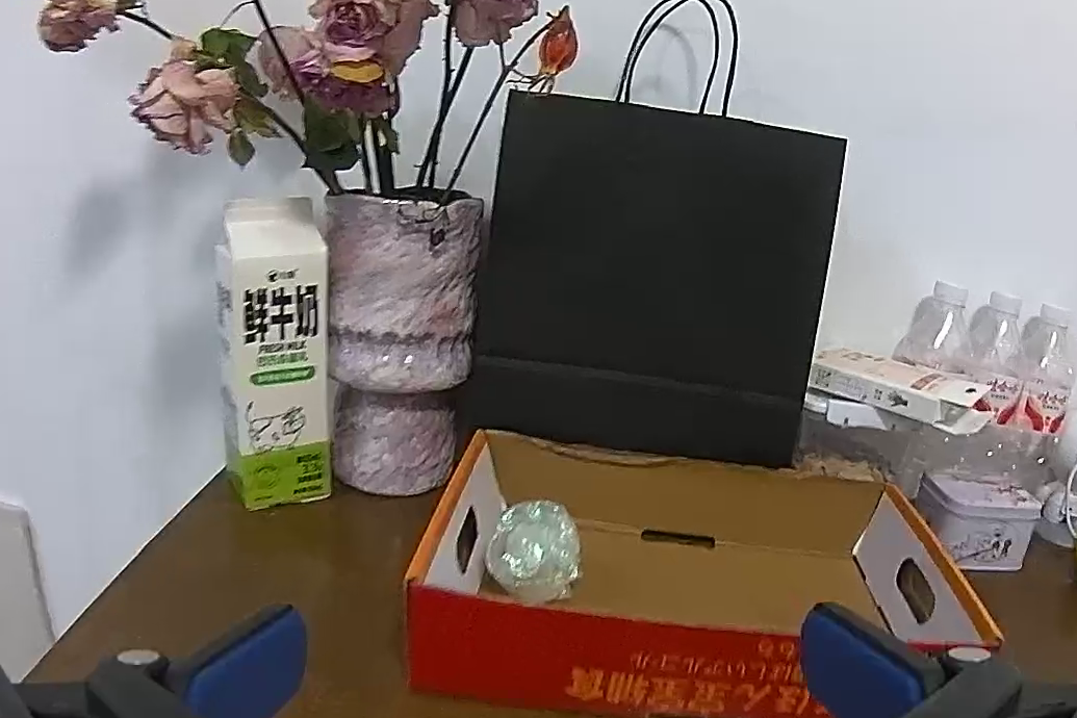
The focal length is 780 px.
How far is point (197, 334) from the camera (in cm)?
70.8
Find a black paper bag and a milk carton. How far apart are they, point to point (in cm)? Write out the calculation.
Black paper bag: at (652, 271), depth ~ 55.7 cm
Milk carton: at (272, 257), depth ~ 52.0 cm
Difference in the image plane ~ 27.3 cm
Depth difference = 55.7 - 52.0 = 3.7 cm
Straight-line distance = sqrt(difference in the image plane**2 + depth difference**2) = sqrt(27.3**2 + 3.7**2) = 27.5 cm
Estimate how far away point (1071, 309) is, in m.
0.650
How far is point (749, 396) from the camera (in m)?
0.577
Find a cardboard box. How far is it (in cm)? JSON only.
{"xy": [704, 562], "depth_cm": 57.6}
